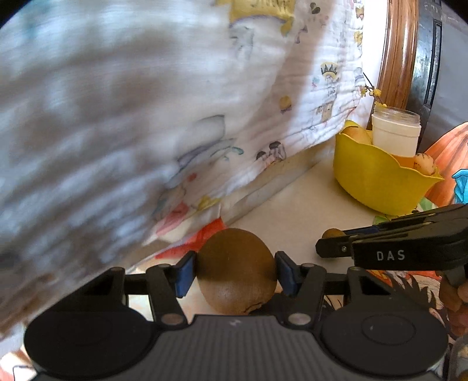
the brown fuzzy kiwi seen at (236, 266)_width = 53 millimetres
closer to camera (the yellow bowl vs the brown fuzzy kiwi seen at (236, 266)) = the brown fuzzy kiwi
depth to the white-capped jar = 228 millimetres
